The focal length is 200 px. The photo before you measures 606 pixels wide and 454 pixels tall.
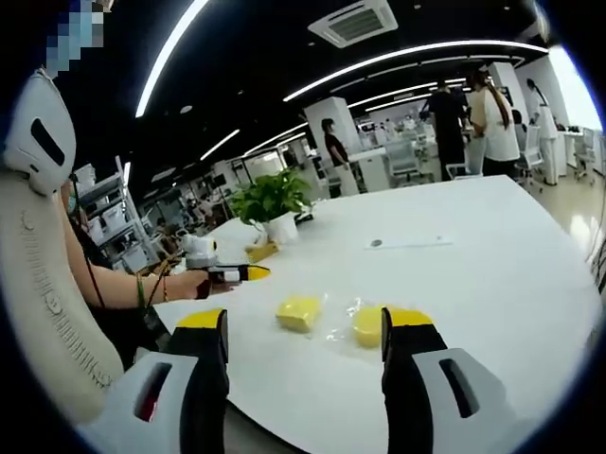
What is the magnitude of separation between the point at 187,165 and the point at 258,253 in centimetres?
604.6

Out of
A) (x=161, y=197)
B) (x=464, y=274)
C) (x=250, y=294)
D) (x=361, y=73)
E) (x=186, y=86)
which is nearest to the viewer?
(x=464, y=274)

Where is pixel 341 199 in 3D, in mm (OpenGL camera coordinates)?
(239, 160, -1284)

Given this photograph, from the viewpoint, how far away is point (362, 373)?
0.854ft

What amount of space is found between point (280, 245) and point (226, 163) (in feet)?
19.078

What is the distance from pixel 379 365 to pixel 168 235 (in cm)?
609.8

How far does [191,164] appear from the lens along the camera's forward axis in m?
5.413

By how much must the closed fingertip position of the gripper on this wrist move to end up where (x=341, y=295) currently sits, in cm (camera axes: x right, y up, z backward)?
(8.1, -12.7, -34.9)

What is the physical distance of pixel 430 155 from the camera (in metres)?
2.548

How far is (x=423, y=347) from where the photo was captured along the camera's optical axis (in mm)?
60

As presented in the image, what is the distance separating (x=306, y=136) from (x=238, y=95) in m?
2.989

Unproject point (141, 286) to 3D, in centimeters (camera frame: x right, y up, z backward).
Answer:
(-35.8, -13.7, -31.3)

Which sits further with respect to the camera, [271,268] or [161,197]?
[161,197]

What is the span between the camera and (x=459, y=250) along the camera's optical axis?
421 millimetres

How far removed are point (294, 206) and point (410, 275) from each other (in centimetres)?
56.2

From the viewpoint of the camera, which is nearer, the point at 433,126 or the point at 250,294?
the point at 250,294

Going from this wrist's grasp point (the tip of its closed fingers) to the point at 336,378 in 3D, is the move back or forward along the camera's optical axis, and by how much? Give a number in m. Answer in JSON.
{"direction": "forward", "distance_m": 0.139}

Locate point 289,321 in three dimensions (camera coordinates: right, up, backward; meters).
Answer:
(-0.035, -0.221, -0.414)

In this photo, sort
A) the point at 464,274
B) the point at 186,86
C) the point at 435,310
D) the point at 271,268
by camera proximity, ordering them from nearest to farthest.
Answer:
the point at 435,310 < the point at 464,274 < the point at 271,268 < the point at 186,86

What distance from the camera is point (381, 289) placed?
1.438 feet

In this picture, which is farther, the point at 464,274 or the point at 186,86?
the point at 186,86

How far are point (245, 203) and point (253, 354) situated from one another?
2.059 ft

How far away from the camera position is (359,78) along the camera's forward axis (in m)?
4.263

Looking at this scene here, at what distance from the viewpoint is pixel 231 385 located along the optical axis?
29.5 centimetres

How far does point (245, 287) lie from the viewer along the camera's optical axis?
676 mm

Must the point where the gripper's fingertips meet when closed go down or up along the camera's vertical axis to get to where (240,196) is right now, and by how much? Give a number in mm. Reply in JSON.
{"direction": "up", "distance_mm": 180}

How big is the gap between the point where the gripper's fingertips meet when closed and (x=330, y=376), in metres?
0.263
